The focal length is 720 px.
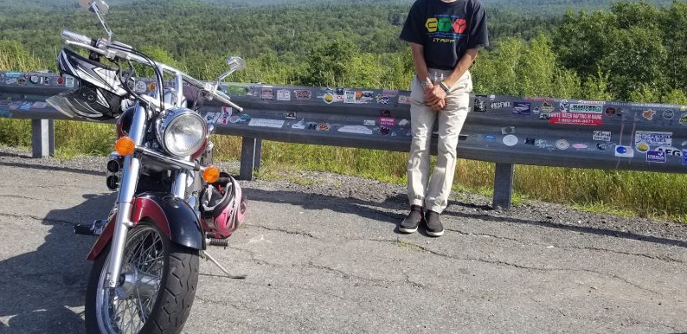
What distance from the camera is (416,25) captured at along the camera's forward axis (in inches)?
220

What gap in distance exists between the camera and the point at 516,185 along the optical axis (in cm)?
673

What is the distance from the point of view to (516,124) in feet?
19.3

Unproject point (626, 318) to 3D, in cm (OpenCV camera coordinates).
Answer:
(152, 82, 397)

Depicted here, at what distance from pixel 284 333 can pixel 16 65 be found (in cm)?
840

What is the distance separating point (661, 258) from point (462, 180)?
2.43 meters

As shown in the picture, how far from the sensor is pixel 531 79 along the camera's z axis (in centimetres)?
2614

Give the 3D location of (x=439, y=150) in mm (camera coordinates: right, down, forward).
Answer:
(733, -130, 5566)

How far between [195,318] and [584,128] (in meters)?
3.50

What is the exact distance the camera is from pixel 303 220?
5666 millimetres

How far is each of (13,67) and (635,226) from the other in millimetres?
8660

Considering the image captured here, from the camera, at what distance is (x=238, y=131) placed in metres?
6.67

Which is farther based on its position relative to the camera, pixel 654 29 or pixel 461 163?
pixel 654 29

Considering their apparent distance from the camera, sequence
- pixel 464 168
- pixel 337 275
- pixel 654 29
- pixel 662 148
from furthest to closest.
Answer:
pixel 654 29, pixel 464 168, pixel 662 148, pixel 337 275

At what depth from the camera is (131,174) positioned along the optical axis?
3.41 metres

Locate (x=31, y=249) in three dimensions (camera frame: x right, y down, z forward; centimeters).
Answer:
(-210, 56, 482)

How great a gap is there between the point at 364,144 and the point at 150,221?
314 centimetres

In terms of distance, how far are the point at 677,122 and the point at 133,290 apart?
422 centimetres

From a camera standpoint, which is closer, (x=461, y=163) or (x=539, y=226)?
(x=539, y=226)

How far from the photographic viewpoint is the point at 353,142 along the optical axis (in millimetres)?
6338

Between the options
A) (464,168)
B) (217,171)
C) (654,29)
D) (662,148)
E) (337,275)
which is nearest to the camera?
(217,171)

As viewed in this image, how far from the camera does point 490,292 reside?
429 cm

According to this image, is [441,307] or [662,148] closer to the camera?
[441,307]
